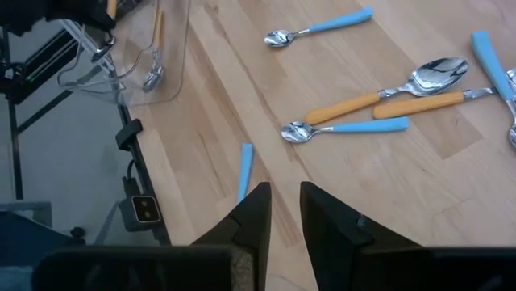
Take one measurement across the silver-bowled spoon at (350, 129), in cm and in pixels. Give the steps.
True size ≈ 15.7 cm
Opposite edges: (280, 132), (408, 127)
Apparent size = sqrt((408 - 280)^2 + (132 - 127)^2) = 128 px
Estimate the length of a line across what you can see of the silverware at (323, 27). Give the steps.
True size ≈ 15.3 cm
Opposite edges: (265, 42), (372, 15)
Apparent size = sqrt((372 - 265)^2 + (42 - 15)^2) = 110 px
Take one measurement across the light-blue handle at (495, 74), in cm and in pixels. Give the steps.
True size ≈ 8.7 cm
Opposite edges: (476, 31), (506, 99)
Apparent size = sqrt((506 - 476)^2 + (99 - 31)^2) = 74 px
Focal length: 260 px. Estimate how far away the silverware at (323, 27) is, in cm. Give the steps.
Distance = focal length * true size / apparent size = 260 * 15.3 / 110 = 36.2 cm
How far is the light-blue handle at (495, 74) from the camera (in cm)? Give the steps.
Distance = focal length * true size / apparent size = 260 * 8.7 / 74 = 30.6 cm
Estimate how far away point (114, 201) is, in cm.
153.3
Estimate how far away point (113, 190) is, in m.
1.55
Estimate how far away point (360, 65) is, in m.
0.35
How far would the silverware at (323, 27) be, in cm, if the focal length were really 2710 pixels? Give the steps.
Distance = focal length * true size / apparent size = 2710 * 15.3 / 110 = 376.9 cm
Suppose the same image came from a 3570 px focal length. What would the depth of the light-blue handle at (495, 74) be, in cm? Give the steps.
Distance = focal length * true size / apparent size = 3570 * 8.7 / 74 = 419.7 cm
